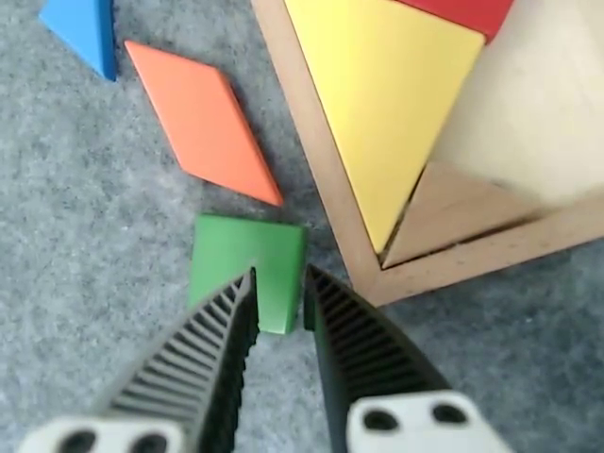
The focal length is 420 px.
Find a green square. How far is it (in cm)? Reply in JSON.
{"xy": [231, 244], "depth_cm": 13.6}
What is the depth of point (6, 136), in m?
0.16
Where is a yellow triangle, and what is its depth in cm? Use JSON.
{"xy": [389, 63], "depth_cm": 12.7}
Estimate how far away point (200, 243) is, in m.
0.14
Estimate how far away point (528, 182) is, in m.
0.13
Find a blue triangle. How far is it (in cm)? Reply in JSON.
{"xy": [82, 23], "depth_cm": 14.4}
